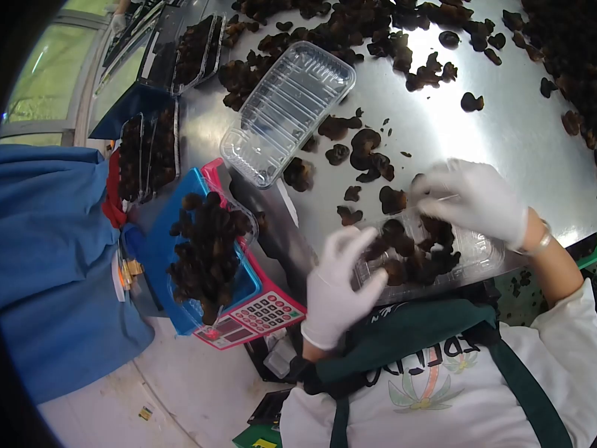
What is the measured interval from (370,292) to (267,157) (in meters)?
0.262

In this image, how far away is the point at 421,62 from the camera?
0.266 m

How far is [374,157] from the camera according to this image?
31.7 centimetres

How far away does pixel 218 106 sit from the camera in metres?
0.436

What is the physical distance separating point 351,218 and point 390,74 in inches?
9.86

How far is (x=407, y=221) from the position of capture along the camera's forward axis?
0.316 metres

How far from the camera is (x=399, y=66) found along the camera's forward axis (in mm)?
279

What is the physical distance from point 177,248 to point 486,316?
0.438 m

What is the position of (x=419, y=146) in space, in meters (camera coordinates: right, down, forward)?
(0.182, -0.121, 0.302)

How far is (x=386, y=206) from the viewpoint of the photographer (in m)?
0.323

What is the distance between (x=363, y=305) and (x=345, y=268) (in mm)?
52

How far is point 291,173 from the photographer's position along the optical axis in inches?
14.75

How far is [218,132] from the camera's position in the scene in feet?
1.445

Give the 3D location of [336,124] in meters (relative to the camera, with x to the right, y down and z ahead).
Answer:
(0.057, -0.159, 0.340)

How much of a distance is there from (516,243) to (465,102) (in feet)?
0.785

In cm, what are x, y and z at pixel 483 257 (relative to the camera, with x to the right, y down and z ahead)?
(28.7, 5.3, 27.1)

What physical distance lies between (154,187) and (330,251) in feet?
1.666

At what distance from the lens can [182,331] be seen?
42.1cm
